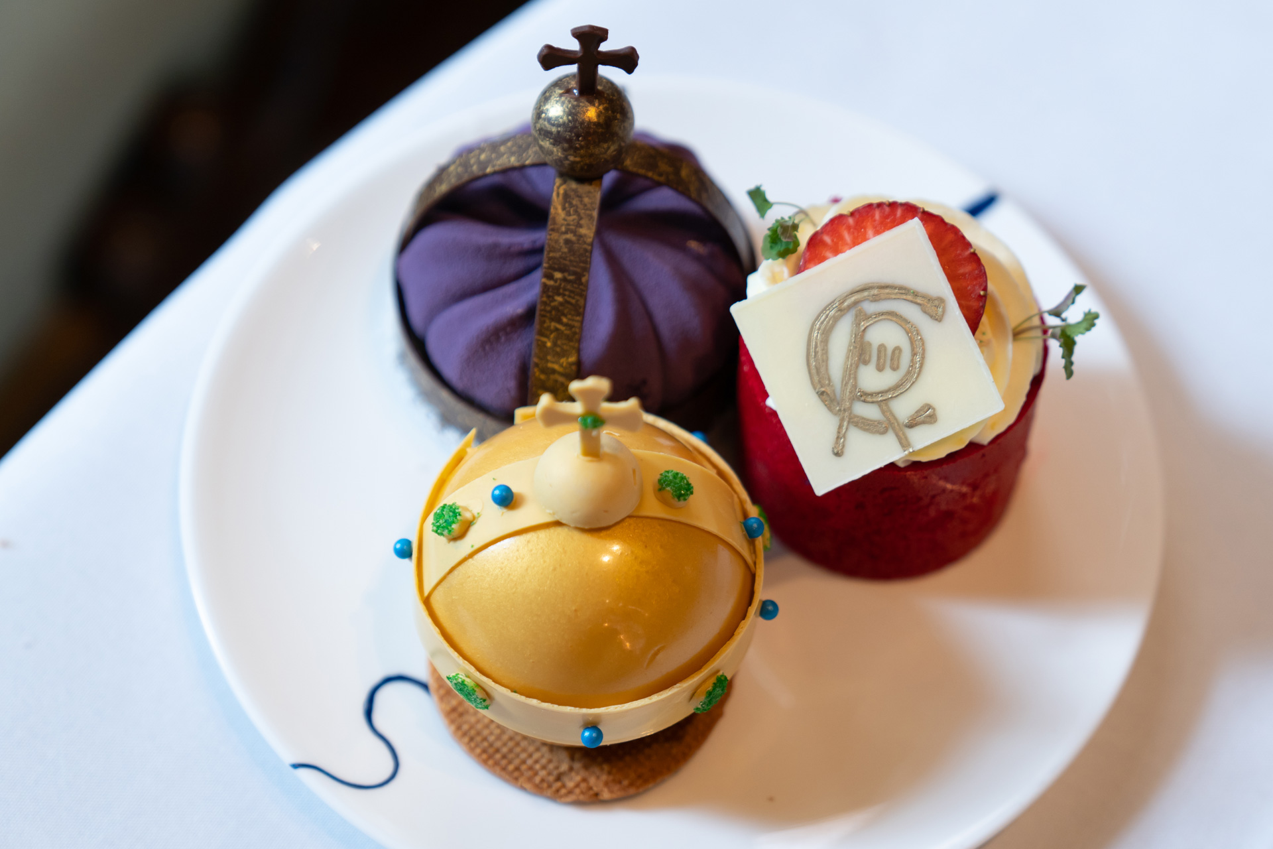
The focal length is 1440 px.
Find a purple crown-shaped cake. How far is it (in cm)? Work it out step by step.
Pixel: (573, 260)
Endpoints: (413, 363), (703, 176)
Size in pixels = sqrt((703 - 413)**2 + (363 - 176)**2) = 345 px
Physical size ~ 5.8 cm
Distance from the camera = focal length * physical size / size in pixels = 1440 * 5.8 / 345 = 24.2 cm
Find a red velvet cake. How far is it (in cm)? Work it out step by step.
Pixel: (923, 473)
Endpoints: (870, 577), (915, 203)
Size in pixels = sqrt((915 - 870)**2 + (577 - 203)**2) = 377 px
Physical size ~ 6.0 cm
Distance from the camera = focal length * physical size / size in pixels = 1440 * 6.0 / 377 = 22.9 cm
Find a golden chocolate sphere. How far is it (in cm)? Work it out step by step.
Pixel: (589, 593)
Endpoints: (439, 583), (748, 606)
Size in pixels = sqrt((748 - 439)**2 + (606 - 583)**2) = 310 px
Physical size ~ 4.4 cm
Distance from the camera = focal length * physical size / size in pixels = 1440 * 4.4 / 310 = 20.4 cm
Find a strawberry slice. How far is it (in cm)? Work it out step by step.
Pixel: (896, 217)
Endpoints: (827, 221), (984, 274)
Size in pixels = sqrt((984 - 827)**2 + (274 - 221)**2) = 166 px
Physical size ~ 2.5 cm
Distance from the camera = focal length * physical size / size in pixels = 1440 * 2.5 / 166 = 21.7 cm
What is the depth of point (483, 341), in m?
0.241
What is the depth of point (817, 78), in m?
0.324
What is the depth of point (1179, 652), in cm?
25.4
